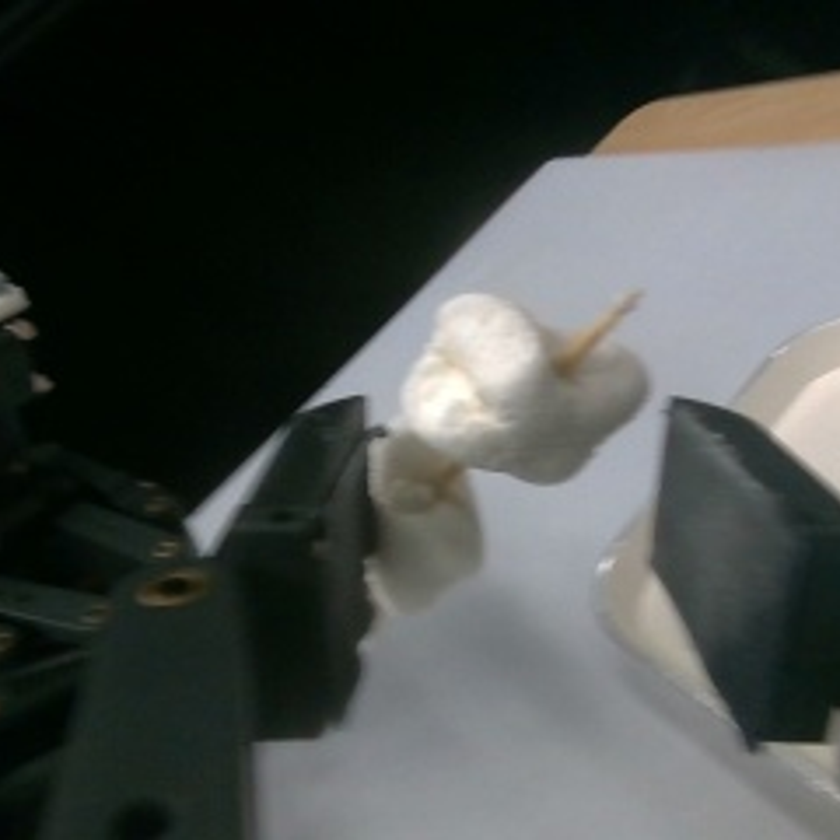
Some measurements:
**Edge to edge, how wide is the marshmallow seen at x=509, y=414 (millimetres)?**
Approximately 25mm.

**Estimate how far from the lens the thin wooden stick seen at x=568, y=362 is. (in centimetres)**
Approximately 8.7cm.

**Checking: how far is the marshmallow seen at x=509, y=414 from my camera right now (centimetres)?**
Approximately 8.7cm.

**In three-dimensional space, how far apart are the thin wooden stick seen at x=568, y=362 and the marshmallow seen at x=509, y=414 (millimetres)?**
Approximately 9mm.

